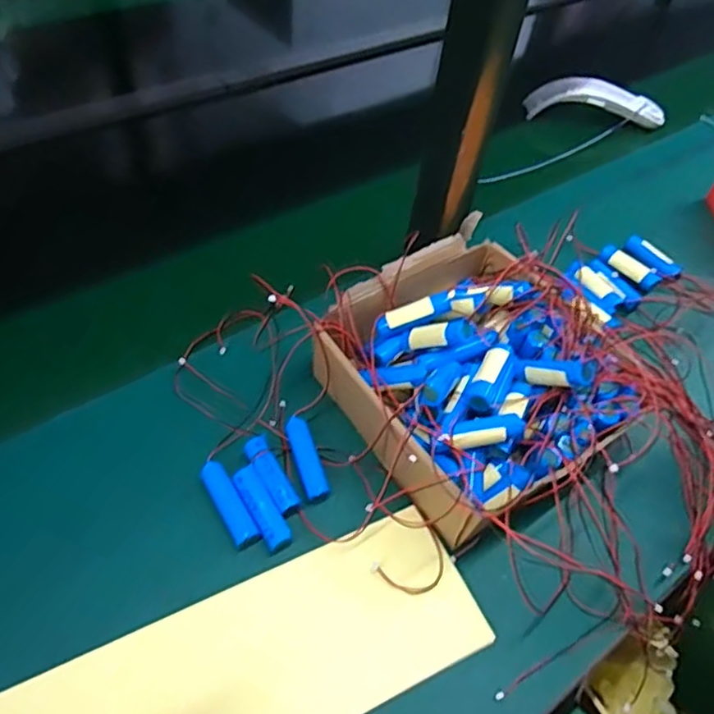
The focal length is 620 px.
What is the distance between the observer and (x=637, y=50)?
2304 millimetres

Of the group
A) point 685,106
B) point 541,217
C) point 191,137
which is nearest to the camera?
point 541,217

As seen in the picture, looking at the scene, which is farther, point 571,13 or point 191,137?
point 571,13

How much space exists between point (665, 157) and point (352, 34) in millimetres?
1305

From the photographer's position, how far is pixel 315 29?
1.877 meters

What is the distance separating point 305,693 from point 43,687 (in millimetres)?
164

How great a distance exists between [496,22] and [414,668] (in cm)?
46.2

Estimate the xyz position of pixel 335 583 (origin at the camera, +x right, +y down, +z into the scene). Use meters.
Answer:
(-0.015, 0.161, 0.439)

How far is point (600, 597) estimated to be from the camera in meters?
0.463

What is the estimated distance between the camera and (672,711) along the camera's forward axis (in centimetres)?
81.0

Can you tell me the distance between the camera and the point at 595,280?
0.642 meters

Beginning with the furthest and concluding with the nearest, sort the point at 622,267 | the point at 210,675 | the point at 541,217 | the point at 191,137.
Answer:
the point at 191,137 → the point at 541,217 → the point at 622,267 → the point at 210,675

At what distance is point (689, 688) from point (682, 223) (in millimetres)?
600

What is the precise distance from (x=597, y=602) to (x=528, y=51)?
2.542m

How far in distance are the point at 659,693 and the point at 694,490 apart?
507mm

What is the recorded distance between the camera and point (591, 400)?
48.1cm

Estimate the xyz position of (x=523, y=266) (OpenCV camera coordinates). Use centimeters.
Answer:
(14.6, -8.0, 54.4)

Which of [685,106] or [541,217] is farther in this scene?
[685,106]

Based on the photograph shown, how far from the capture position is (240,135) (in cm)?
189.1

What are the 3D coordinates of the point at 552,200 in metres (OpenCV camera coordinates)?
(0.243, -0.194, 0.767)

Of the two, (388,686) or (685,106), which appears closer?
(388,686)

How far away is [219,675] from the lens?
0.403 metres

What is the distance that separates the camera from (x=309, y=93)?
6.051 ft
